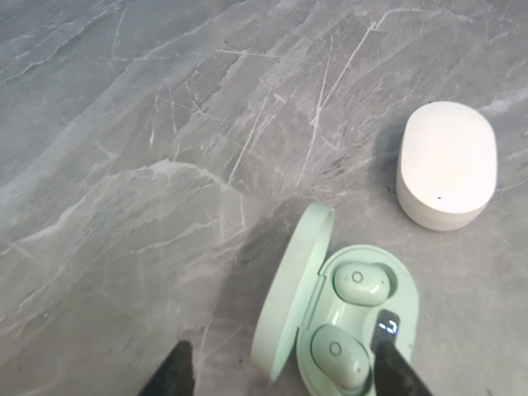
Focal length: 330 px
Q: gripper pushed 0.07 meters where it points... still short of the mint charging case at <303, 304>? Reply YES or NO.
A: NO.
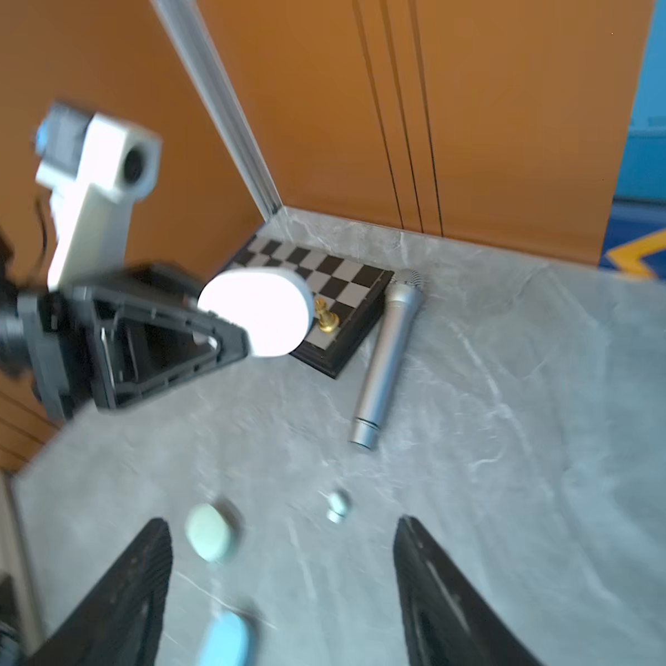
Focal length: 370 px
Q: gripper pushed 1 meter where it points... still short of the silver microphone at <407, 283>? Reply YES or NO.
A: NO.
